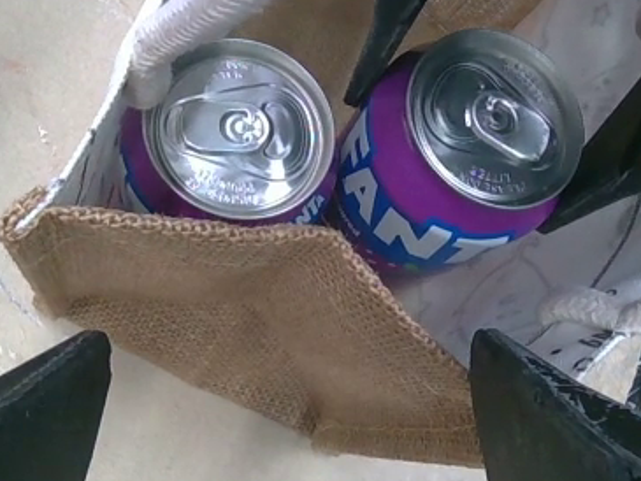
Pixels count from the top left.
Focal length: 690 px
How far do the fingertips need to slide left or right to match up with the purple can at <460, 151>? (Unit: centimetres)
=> Right: 4.5 cm.
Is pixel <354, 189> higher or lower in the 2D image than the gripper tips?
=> Higher.
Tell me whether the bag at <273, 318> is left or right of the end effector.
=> Left.
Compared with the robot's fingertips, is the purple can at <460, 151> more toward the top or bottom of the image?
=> Top.
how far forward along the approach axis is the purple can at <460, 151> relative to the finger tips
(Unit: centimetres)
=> ~6.0 cm.
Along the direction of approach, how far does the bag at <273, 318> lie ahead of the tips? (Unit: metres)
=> ~0.057 m.
